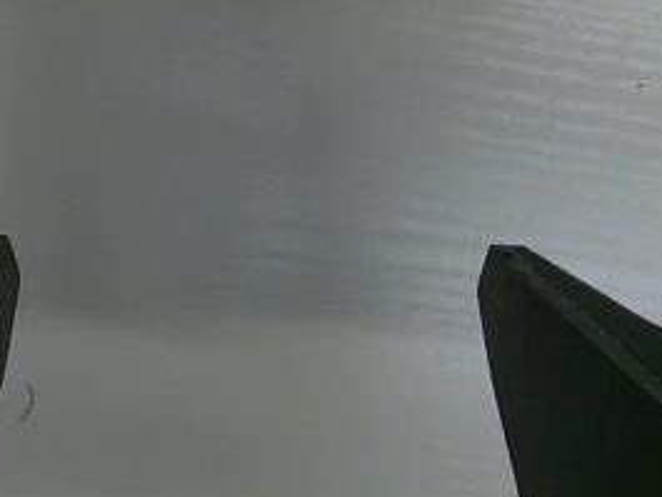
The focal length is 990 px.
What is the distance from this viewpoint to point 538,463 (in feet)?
0.411

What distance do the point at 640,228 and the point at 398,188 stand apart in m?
0.054

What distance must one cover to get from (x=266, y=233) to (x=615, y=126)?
0.080 m

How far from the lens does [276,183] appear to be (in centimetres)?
21.9

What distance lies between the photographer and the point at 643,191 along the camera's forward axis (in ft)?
0.719

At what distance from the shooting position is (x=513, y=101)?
0.211m

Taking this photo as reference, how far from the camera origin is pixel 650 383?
9.3 centimetres

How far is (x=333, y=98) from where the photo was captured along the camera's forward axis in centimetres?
21.1

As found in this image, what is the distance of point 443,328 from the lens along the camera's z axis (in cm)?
23.4

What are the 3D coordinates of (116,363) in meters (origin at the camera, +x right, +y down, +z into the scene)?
(-0.052, 0.027, 0.239)

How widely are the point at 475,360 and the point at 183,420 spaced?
0.072 m

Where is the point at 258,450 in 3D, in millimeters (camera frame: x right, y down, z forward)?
(-18, 49, 249)

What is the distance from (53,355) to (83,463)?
0.102 ft

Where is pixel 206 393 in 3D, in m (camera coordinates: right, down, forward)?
(-0.031, 0.034, 0.242)

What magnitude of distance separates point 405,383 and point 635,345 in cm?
13.9

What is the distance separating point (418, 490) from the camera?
25.2 centimetres

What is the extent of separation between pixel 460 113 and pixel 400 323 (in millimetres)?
52

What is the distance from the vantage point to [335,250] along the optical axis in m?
0.226
